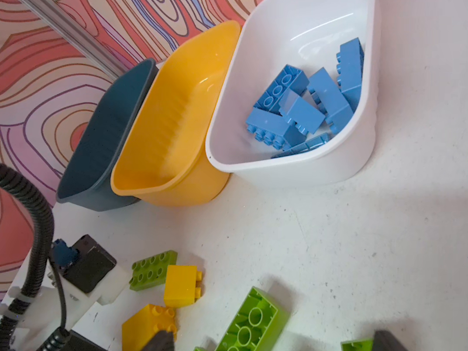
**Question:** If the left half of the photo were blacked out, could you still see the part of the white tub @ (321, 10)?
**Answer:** Yes

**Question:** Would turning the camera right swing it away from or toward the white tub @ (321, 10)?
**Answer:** Toward

